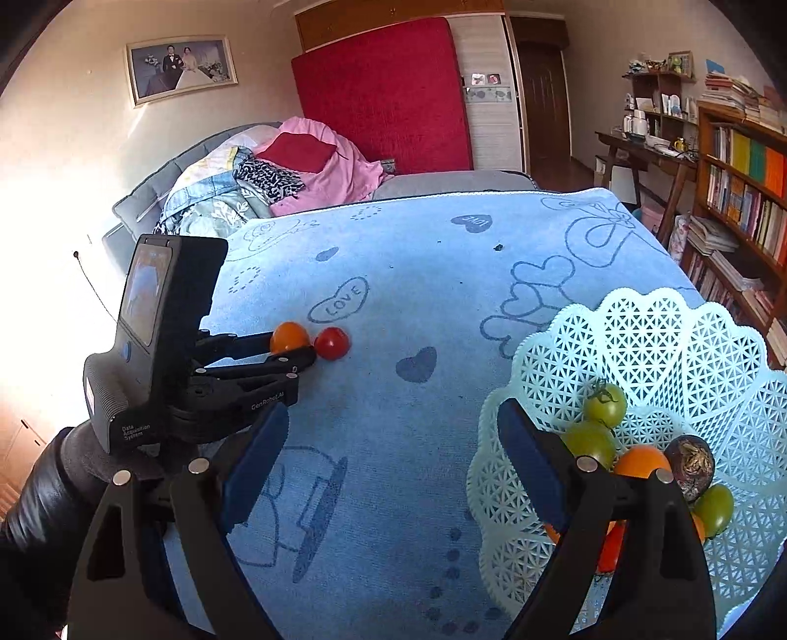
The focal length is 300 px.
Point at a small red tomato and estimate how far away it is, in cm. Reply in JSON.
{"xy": [332, 345], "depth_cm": 24.3}
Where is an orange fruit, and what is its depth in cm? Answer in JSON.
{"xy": [288, 336], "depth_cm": 24.7}
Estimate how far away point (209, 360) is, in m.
0.211
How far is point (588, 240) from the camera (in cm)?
31.8
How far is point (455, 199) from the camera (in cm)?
51.3
